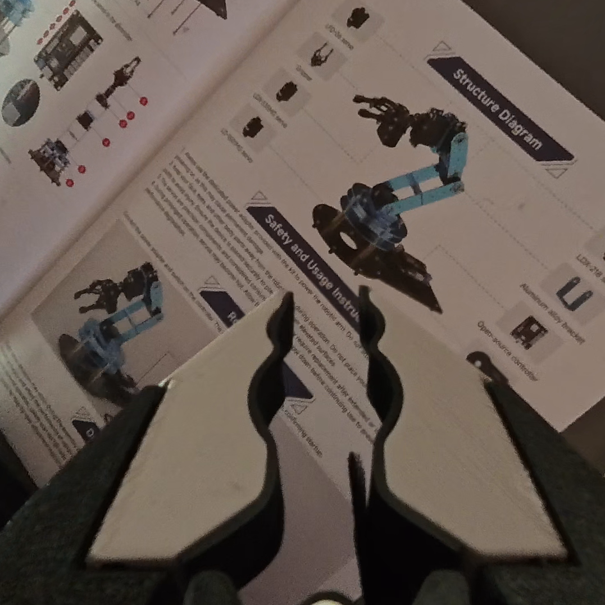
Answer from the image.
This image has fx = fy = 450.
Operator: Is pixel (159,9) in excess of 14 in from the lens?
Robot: nope
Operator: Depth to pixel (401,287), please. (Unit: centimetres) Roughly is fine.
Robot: 18 cm
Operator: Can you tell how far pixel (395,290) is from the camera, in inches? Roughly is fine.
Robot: 7 in
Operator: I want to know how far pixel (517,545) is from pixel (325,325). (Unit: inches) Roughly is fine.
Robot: 5 in
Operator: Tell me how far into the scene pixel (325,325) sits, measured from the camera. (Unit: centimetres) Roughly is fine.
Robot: 19 cm
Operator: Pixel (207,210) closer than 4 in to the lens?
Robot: nope
